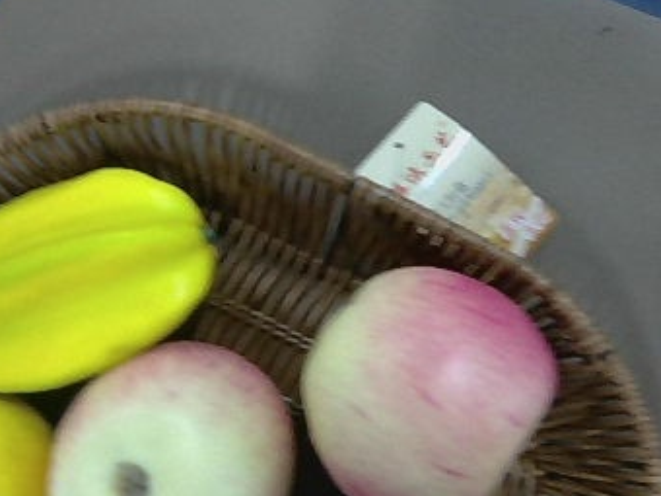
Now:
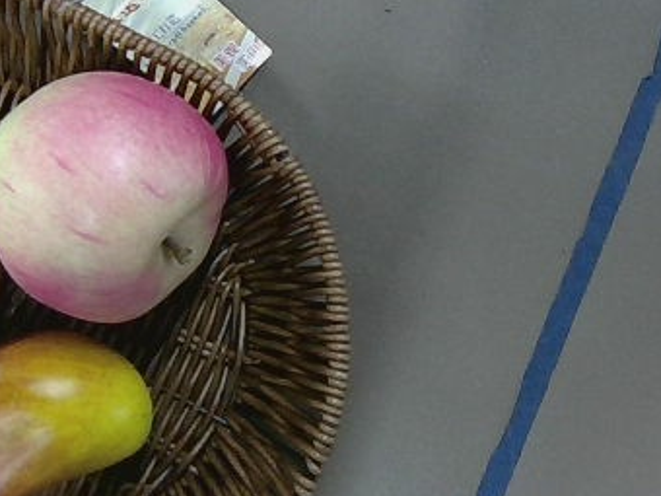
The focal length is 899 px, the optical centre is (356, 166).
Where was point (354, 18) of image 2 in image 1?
[643, 184]
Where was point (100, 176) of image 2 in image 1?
[463, 409]
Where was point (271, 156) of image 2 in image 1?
[592, 354]
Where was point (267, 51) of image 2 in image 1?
[553, 217]
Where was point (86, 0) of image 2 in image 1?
[371, 169]
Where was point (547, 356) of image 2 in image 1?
out of view
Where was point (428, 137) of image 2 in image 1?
out of view
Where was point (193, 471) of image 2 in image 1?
out of view
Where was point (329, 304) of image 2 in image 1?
out of view
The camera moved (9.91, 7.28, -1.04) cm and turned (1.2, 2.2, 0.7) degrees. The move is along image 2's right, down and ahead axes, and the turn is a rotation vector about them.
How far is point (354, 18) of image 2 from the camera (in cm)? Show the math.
Same point in image 1: (643, 184)
Lens distortion: small
With the camera's turn undone = (643, 184) rotated by (-1.2, -2.2, -0.7) degrees = (606, 199)
Shift in x = 606 - 354 = 252 px
Pixels from centre = 606 - 356 = 250 px
Depth = (focal length * move right - pixels from centre * move ahead) / shift = (899 * 9.91 - 250 * (-1.04)) / 252 = (8909.09 - (-260)) / 252 = 9169.09 / 252 = 36.4 cm
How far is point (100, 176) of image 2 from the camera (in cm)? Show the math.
Same point in image 1: (463, 409)
Lens distortion: small
With the camera's turn undone = (463, 409) rotated by (-1.2, -2.2, -0.7) degrees = (432, 427)
Shift in x = 432 - 100 = 332 px
Pixels from centre = 432 - 356 = 76 px
Depth = (focal length * move right - pixels from centre * move ahead) / shift = (899 * 9.91 - 76 * (-1.04)) / 332 = (8909.09 - (-79.04)) / 332 = 8988.13 / 332 = 27.1 cm
